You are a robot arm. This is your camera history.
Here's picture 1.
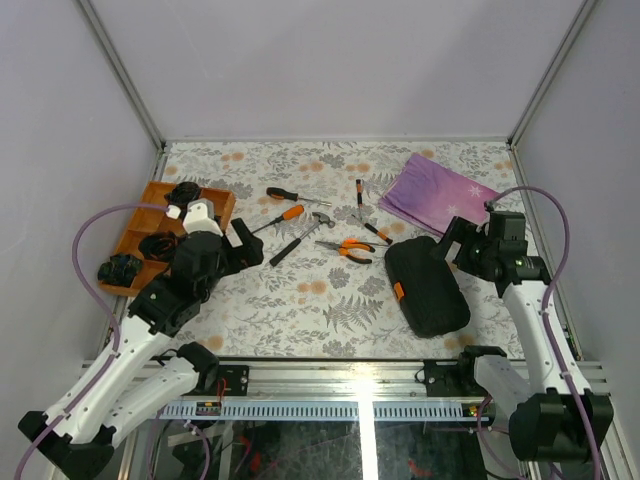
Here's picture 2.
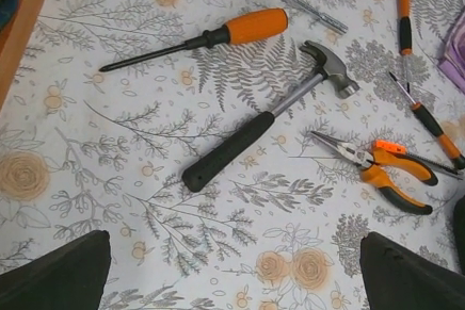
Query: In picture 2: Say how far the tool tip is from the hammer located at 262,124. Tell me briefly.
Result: 9.8 inches.
